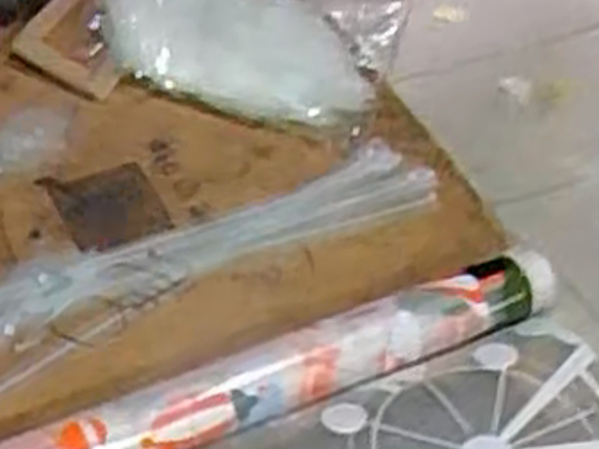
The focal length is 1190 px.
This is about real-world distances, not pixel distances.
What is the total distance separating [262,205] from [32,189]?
0.585 feet

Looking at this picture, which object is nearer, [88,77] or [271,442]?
[271,442]

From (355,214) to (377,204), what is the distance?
23mm

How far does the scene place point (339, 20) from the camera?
1054 mm

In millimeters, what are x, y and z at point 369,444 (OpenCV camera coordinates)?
(45, 142, 778)

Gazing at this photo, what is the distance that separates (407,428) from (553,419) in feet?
0.311

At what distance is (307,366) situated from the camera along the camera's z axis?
2.664 feet

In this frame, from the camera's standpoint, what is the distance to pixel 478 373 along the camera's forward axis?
2.715 ft

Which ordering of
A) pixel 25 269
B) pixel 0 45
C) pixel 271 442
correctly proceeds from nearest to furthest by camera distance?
pixel 271 442, pixel 25 269, pixel 0 45

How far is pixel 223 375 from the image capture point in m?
0.786

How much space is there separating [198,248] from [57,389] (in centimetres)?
16.1

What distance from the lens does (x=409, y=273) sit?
0.929 meters

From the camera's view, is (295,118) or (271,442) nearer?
(271,442)

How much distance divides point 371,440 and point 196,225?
0.765 ft

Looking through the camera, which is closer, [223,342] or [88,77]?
[223,342]

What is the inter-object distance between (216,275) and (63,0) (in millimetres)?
286

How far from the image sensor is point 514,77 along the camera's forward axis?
242.1cm

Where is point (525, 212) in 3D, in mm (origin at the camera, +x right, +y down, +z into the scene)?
(378, -18, 2132)

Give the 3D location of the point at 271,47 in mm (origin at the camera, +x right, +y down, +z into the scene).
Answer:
(-24, -145, 994)

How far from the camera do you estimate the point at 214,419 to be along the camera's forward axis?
0.776m

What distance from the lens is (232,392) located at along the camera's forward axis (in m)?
0.784

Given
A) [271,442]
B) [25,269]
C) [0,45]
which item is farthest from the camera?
[0,45]

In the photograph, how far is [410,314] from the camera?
0.851 metres
